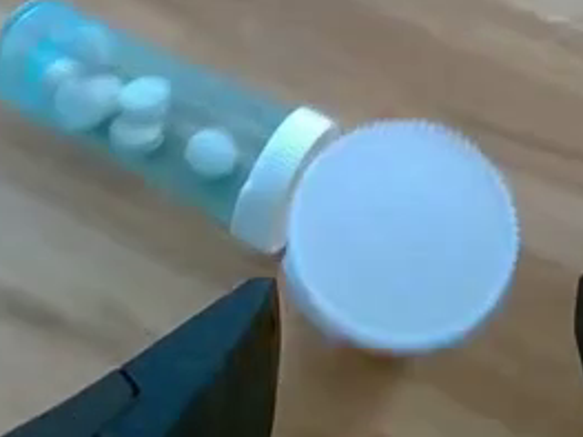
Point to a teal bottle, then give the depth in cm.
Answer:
[131,118], 14.5 cm

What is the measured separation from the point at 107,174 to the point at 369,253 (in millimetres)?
85

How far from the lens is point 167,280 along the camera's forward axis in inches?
5.73

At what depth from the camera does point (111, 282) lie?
146 mm

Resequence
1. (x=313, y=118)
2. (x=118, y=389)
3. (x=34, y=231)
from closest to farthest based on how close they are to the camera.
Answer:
1. (x=118, y=389)
2. (x=313, y=118)
3. (x=34, y=231)

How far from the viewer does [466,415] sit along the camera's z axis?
135 mm

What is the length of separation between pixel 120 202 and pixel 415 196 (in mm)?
83

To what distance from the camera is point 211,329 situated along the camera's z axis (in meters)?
0.087

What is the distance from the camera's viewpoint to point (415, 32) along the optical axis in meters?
0.155

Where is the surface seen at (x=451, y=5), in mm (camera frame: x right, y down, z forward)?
(36, -48, 156)

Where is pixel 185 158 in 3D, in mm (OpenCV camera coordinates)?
(-21, -12, 144)

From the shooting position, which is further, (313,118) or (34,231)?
(34,231)

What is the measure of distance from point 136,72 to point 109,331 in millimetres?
52

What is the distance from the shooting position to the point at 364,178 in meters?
0.083

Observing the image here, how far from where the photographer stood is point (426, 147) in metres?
0.083

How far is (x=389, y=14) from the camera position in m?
0.156

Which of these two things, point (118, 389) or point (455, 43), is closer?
point (118, 389)
